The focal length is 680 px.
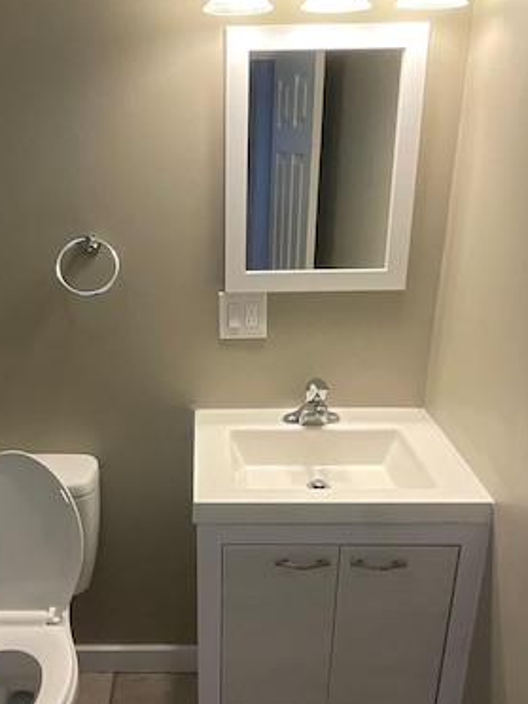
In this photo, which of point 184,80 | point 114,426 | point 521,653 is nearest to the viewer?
point 521,653

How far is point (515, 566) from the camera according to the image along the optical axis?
1.34 m

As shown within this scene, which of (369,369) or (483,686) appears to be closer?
(483,686)

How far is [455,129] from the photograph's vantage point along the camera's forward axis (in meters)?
1.64

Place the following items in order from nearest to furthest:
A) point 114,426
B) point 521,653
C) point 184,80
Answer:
point 521,653
point 184,80
point 114,426

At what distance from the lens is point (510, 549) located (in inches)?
53.9

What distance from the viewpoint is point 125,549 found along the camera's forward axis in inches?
77.0

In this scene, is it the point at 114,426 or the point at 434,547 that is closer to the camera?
the point at 434,547

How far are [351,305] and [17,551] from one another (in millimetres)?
1052

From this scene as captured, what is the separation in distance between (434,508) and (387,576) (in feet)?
0.62

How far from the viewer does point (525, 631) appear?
1.30 meters

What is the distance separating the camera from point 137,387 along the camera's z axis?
5.87 ft

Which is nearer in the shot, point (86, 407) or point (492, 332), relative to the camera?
point (492, 332)

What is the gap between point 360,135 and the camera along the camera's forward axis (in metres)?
1.62

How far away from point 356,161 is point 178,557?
1.19 meters

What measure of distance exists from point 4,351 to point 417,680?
1.28 meters

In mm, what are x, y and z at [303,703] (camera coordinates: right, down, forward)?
(84, 823, 1593)

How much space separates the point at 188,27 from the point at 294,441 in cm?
101

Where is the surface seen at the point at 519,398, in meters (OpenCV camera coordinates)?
(0.46, 0.09, 1.32)

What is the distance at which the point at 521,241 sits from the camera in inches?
52.2

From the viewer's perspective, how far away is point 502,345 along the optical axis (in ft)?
4.58

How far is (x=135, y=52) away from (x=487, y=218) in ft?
2.77

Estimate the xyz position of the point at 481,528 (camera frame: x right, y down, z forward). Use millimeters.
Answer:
(439, 370, 1464)
